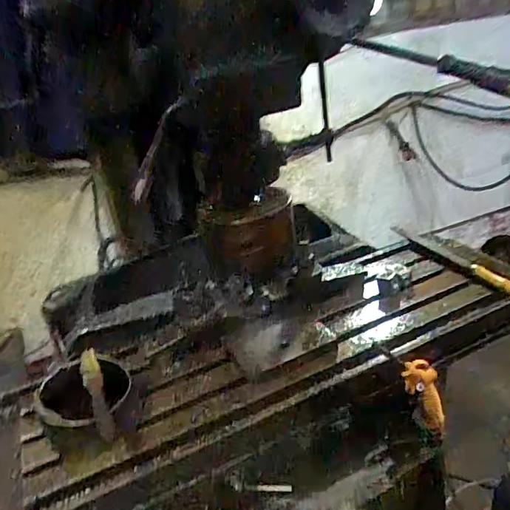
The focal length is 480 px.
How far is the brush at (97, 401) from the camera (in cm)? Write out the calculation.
Edges: (85, 350), (108, 442)
Actual span parallel to the image plane ≈ 11.2 cm
Apparent span = sqrt((108 - 85)^2 + (442 - 350)^2) = 95 px
Distance = focal length * actual span / apparent span = 480 * 11.2 / 95 = 56.6 cm
